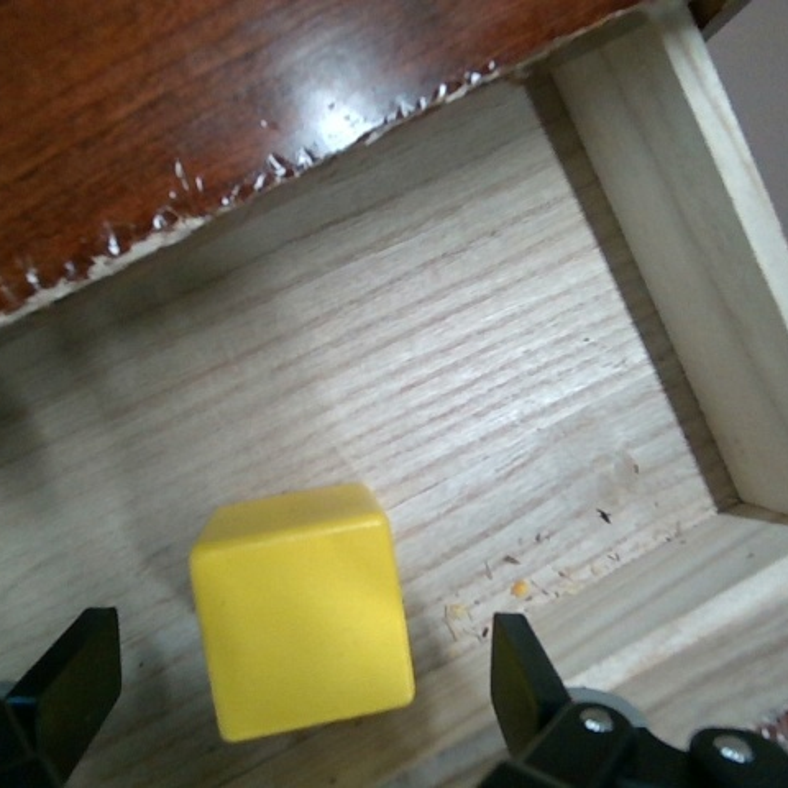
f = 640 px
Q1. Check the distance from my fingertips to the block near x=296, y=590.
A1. 0.7 inches

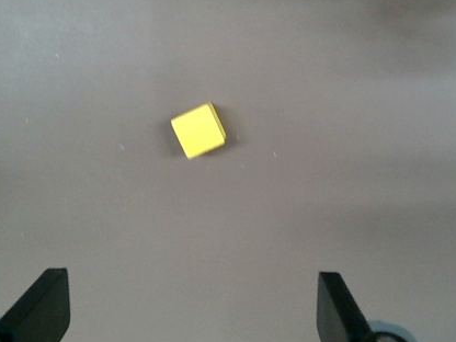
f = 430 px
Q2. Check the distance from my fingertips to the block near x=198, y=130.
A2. 13.7 inches

